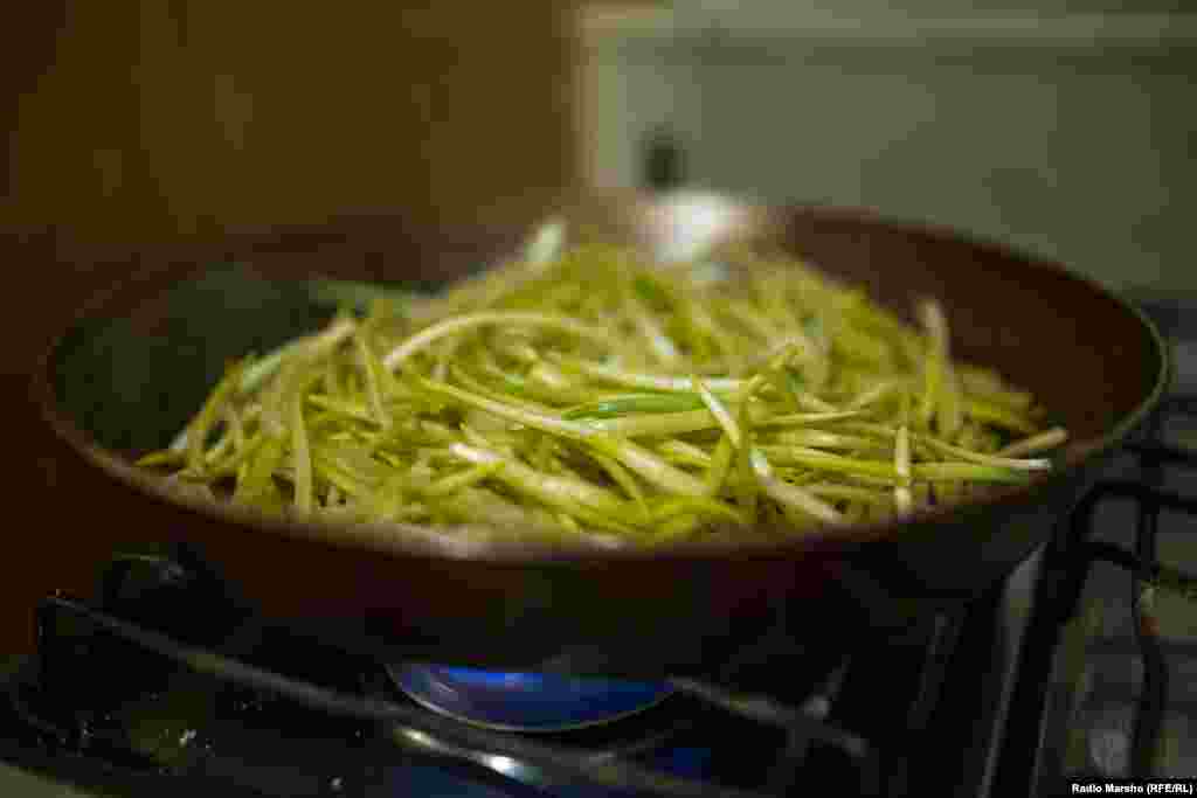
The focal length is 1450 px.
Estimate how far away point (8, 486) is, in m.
0.46
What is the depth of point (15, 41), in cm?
44.7
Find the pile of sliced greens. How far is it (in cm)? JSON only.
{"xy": [613, 406], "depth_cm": 40.2}
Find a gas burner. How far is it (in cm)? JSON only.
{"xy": [526, 696], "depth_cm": 37.3}
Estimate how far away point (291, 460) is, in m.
0.41
